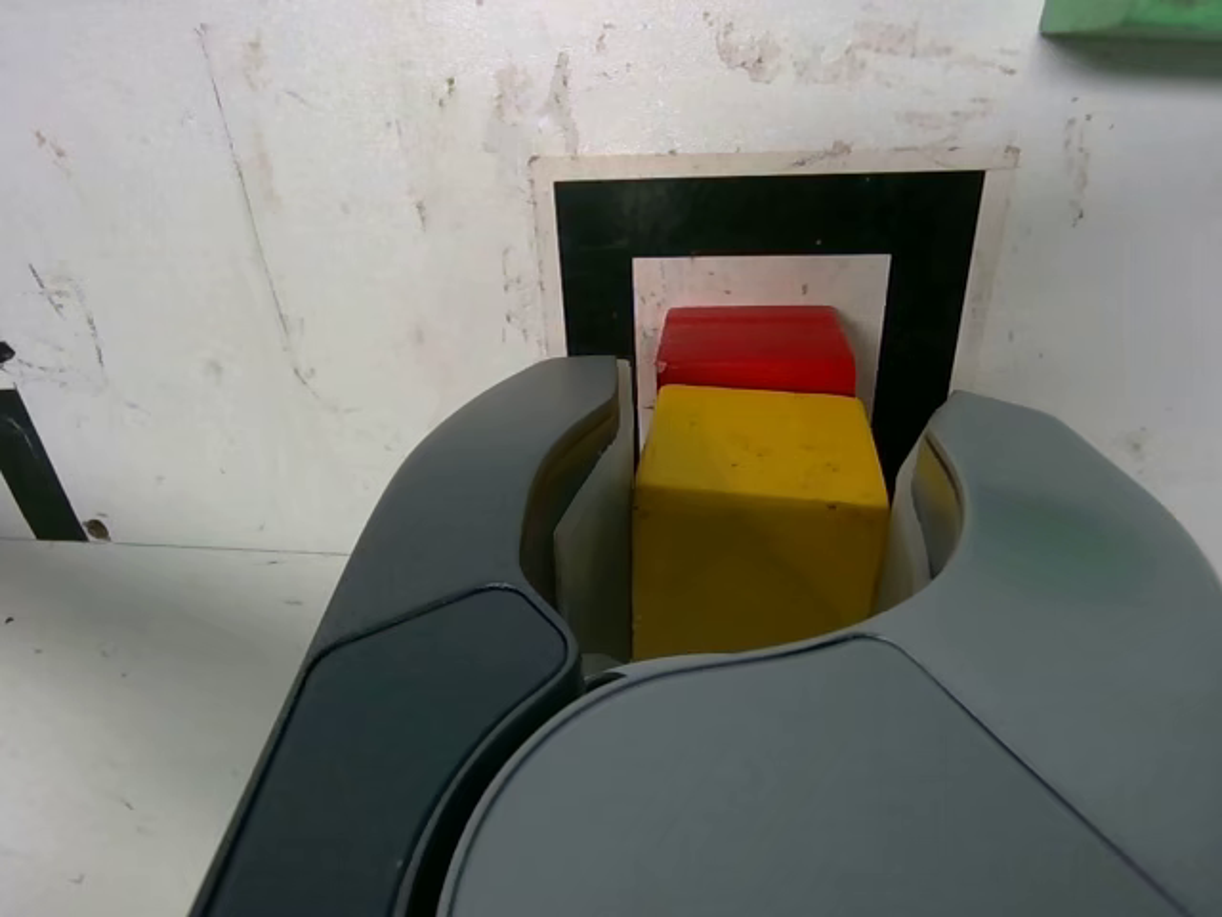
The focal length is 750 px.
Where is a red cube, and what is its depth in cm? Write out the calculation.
Location: (757, 348)
Edge pixels: (658, 342), (853, 352)
Size in pixels = sqrt((853 - 658)**2 + (352 - 342)**2) = 195 px
Real size ~ 4.1 cm
Depth = focal length * real size / size in pixels = 750 * 4.1 / 195 = 15.8 cm
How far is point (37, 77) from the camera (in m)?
0.179
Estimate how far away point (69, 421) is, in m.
0.227
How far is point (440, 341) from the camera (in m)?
0.198
